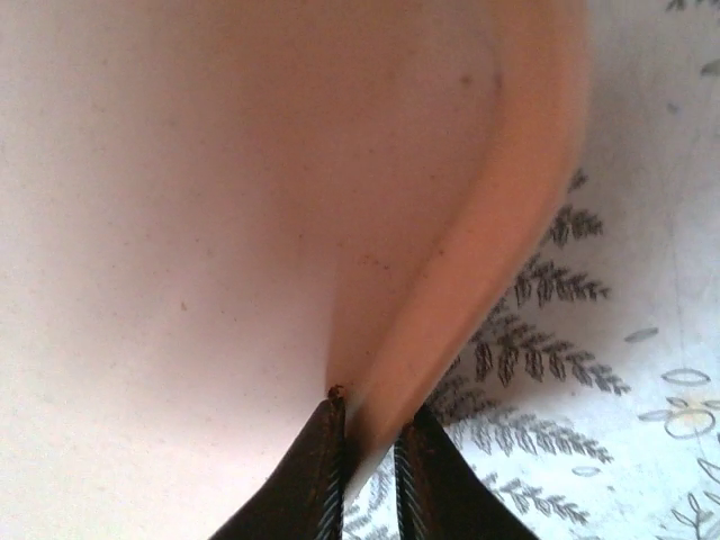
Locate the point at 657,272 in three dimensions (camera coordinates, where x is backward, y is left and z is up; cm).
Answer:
(-7.0, -4.8, 0.0)

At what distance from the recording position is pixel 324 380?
99 millimetres

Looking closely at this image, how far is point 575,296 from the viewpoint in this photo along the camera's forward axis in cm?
7.5

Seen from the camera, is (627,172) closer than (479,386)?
Yes

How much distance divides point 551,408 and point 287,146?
0.072 metres

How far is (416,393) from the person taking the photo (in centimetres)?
8.4

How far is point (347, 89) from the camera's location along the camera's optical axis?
0.072 metres

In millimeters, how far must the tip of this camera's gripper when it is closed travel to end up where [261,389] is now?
28

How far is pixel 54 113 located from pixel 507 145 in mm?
86

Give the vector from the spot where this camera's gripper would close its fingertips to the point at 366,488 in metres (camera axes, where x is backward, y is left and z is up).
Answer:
(-0.014, 0.001, -0.022)

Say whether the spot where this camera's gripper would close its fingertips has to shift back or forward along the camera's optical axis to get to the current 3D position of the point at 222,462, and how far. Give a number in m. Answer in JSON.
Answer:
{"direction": "forward", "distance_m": 0.024}

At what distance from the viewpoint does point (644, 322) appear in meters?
0.075

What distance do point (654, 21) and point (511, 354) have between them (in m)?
0.056

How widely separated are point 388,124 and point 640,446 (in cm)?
7.9

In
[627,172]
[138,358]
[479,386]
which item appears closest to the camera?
[627,172]

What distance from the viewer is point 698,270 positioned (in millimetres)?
69

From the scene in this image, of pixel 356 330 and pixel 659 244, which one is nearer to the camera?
pixel 659 244

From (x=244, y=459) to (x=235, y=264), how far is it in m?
0.058

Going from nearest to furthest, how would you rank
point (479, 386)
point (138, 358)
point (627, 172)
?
point (627, 172)
point (479, 386)
point (138, 358)

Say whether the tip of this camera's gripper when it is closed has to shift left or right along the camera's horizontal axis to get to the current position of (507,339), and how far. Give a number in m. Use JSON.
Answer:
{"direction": "right", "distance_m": 0.025}

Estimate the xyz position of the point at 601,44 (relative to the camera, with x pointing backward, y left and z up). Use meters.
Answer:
(-0.059, -0.033, 0.031)

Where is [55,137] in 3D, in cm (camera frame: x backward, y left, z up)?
(-8.8, 6.2, 2.8)

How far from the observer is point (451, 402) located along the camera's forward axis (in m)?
0.091

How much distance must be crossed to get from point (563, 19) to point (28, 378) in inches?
5.91

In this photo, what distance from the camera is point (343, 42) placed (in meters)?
0.068

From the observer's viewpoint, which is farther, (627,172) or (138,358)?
(138,358)

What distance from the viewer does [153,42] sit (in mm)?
77
